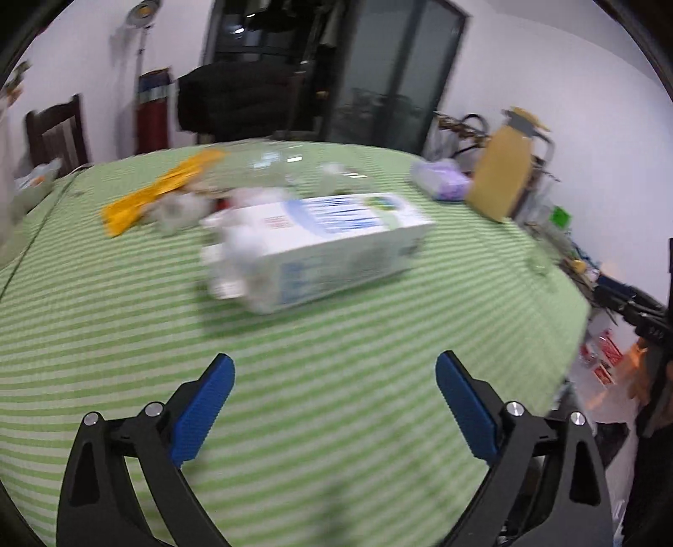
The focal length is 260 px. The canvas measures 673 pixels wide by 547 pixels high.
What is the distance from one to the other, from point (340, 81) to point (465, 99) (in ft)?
5.046

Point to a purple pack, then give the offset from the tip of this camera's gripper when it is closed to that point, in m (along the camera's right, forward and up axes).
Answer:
[442,181], offset (0.234, 0.364, 0.257)

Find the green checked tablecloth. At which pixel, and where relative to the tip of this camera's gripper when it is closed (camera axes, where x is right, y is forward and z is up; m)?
(337,328), offset (0.003, 0.100, -0.005)

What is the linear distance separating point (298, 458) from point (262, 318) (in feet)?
0.398

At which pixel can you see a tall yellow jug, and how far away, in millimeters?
(501, 173), 489 millimeters

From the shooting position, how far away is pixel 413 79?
1.837 metres

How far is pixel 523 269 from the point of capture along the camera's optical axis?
0.421 metres

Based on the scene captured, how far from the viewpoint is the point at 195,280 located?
230 millimetres

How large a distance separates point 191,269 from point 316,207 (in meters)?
0.143

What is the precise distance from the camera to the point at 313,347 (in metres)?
0.211

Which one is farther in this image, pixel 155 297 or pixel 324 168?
pixel 324 168

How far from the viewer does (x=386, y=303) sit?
267mm

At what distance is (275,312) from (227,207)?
15.6 centimetres

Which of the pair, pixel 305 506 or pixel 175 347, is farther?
pixel 175 347

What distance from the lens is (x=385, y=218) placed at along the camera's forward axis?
248 mm

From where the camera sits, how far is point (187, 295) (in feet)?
0.708

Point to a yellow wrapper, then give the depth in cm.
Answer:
(158,190), 28.1 cm

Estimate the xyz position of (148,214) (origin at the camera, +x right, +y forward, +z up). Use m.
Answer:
(-0.248, 0.273, 0.094)

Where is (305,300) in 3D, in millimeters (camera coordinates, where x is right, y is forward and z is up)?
(-26, 234, -15)

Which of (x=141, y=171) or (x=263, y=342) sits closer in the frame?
(x=263, y=342)

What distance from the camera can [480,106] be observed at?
79.16 inches
